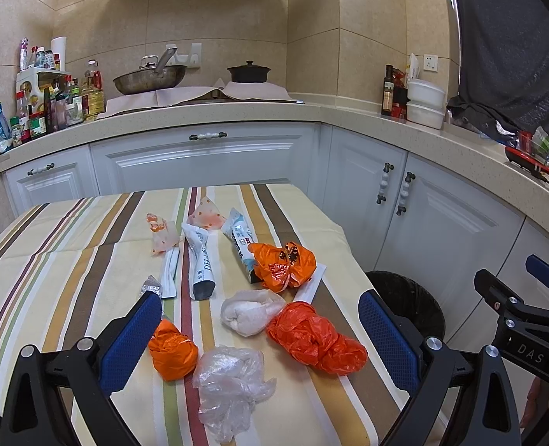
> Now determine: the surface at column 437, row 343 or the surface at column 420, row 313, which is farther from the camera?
Farther: the surface at column 420, row 313
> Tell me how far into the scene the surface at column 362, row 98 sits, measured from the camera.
About 0.920 m from the camera.
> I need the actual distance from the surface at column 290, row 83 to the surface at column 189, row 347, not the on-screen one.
About 1.363 m apart.
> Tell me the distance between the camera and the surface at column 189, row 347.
Looks like 0.168 m.
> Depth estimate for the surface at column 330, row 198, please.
Approximately 0.888 m.
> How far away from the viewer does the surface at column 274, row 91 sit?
Around 0.857 m.
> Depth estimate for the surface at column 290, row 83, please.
Close to 1.188 m.
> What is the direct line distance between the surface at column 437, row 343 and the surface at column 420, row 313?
Somewhere around 0.566 m.
